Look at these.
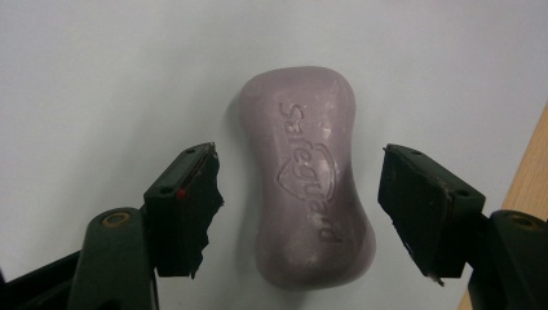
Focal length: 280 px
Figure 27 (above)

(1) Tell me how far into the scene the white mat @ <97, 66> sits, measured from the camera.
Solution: 143 mm
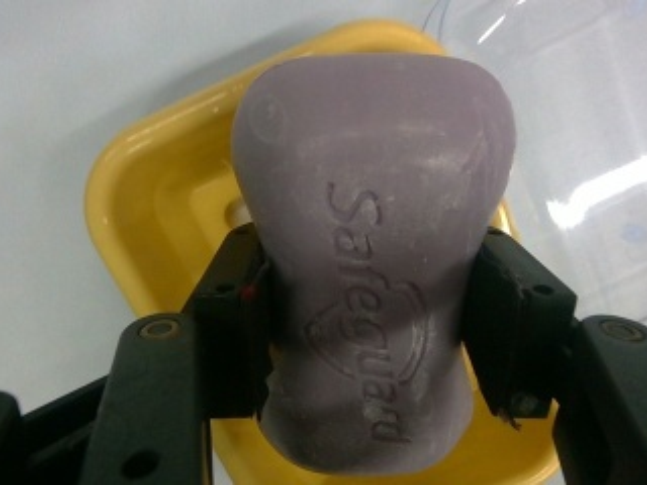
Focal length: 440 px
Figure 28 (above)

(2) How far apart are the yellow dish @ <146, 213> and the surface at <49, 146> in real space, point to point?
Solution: 41 mm
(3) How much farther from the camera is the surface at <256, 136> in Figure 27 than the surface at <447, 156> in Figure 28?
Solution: 43 mm
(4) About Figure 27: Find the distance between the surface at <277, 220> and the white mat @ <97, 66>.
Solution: 121 mm
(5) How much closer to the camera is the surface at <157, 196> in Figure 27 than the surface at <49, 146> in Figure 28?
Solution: 63 mm
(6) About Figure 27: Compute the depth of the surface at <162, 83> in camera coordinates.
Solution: 143 mm
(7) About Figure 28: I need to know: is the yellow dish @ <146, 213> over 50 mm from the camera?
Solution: yes
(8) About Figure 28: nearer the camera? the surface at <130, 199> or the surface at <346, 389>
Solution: the surface at <346, 389>
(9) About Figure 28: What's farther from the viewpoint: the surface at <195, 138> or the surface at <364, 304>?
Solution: the surface at <195, 138>
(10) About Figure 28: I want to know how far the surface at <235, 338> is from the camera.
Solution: 74 mm
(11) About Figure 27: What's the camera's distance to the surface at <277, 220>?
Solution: 110 mm
